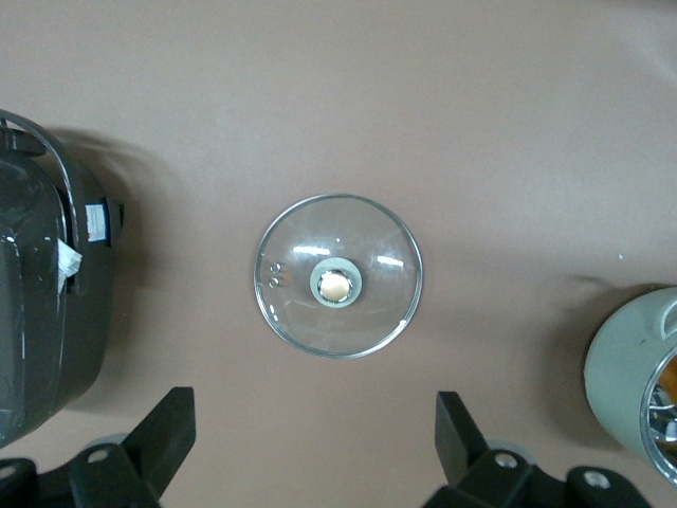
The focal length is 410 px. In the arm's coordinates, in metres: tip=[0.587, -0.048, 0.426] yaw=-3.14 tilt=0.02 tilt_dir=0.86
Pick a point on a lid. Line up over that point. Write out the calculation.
Lid: at (340, 270)
Spot straight below the gripper: (339, 275)
Offset right in the picture ≈ 0.001 m
Offset up in the picture ≈ 0.005 m
Picture right, in the arm's axes = (cos(yaw), sin(yaw)) = (cos(-3.14), sin(-3.14)) = (-1.000, -0.002)
Picture up, in the arm's axes = (-sin(yaw), cos(yaw)) = (0.002, -1.000)
Move = offset right · picture right + offset up · picture up = 0.001 · (-1.000, -0.002) + 0.005 · (0.002, -1.000) = (-0.001, -0.005) m
Goal = tip + move = (0.587, -0.048) + (-0.001, -0.005) = (0.586, -0.053) m
Length of the move = √((-0.001)² + (-0.005)²) = 0.005 m
Lined up already (within 0.02 m)? 0.005 < 0.02, so yes
